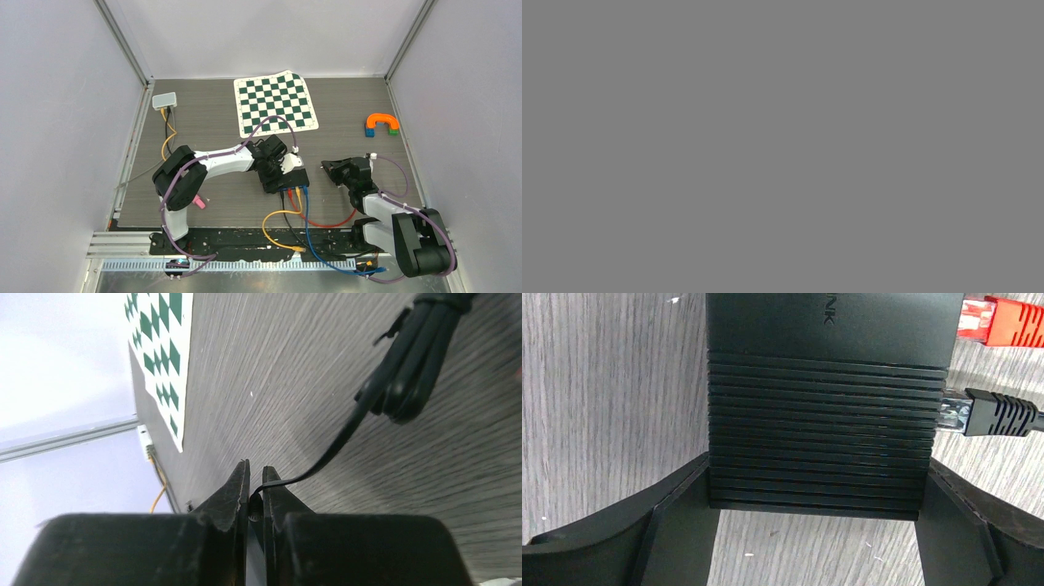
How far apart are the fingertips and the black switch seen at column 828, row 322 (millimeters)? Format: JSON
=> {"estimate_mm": 60}
